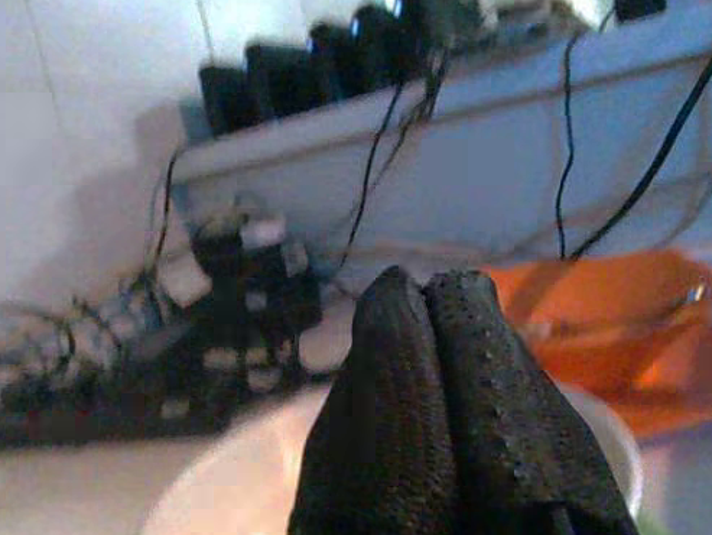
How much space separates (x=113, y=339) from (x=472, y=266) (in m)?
0.414

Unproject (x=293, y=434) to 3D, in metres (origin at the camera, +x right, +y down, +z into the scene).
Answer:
(-0.028, 0.076, 0.267)

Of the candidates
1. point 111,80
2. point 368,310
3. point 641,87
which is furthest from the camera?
point 111,80

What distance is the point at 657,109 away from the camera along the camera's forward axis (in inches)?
18.10

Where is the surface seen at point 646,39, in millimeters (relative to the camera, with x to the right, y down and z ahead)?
(233, -183, 451)

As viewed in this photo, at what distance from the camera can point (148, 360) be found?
42.8 centimetres

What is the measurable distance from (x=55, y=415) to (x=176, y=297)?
167 mm

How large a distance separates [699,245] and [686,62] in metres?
0.152

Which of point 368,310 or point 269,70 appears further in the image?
point 269,70

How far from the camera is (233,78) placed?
0.773m

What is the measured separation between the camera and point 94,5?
2.381 feet

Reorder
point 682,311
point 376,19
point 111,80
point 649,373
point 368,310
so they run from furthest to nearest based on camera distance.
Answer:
point 111,80 → point 376,19 → point 649,373 → point 682,311 → point 368,310

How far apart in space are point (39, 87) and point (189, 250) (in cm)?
25.9

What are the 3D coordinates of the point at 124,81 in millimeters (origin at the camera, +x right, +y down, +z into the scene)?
(-298, -240, 752)

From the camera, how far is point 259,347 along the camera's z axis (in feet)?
1.934

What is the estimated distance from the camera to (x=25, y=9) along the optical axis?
0.656m

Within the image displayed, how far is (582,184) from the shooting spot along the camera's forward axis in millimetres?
507

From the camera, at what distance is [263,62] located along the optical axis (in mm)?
708

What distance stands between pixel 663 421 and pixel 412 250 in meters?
0.346

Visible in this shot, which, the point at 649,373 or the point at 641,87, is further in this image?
the point at 641,87

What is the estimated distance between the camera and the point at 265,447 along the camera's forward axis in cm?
25.9

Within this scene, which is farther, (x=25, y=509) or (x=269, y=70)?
(x=269, y=70)

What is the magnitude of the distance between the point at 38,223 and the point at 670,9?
0.670 m
